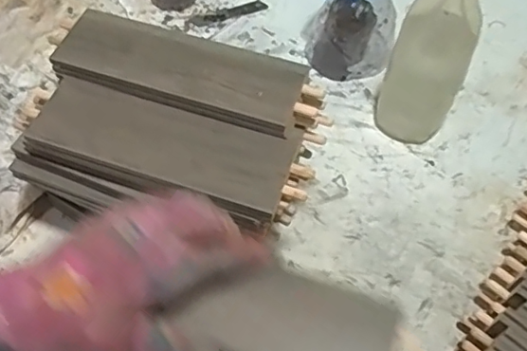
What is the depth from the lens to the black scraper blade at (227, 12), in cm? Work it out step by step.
Edges: (188, 22), (265, 3)
Real span across the line of sight: about 10.3 cm
Span in pixels = sqrt((265 - 188)^2 + (22 - 3)^2) = 79 px
Focal length: about 550 px
Depth = focal length * real span / span in pixels = 550 * 10.3 / 79 = 71.7 cm
